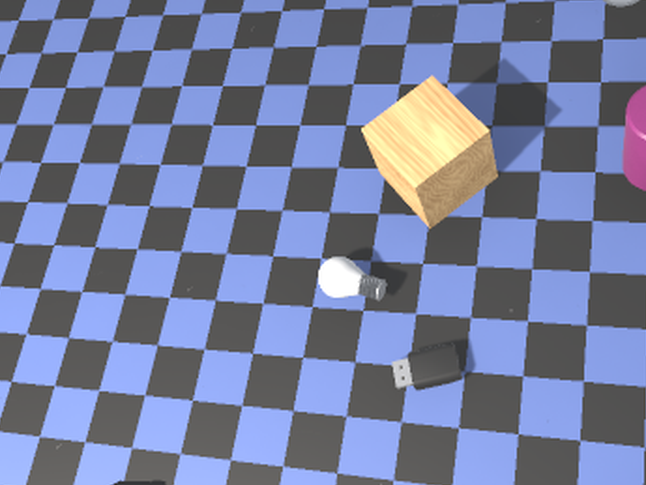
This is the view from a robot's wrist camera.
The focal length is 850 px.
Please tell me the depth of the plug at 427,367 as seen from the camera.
Its depth is about 43.1 cm.
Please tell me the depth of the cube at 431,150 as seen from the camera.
Its depth is about 43.9 cm.
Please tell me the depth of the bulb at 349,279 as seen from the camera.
Its depth is about 45.4 cm.
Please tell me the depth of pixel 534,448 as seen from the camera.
Its depth is about 40.9 cm.
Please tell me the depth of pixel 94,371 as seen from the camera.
Its depth is about 49.5 cm.
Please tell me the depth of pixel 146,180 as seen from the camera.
Its depth is about 54.4 cm.
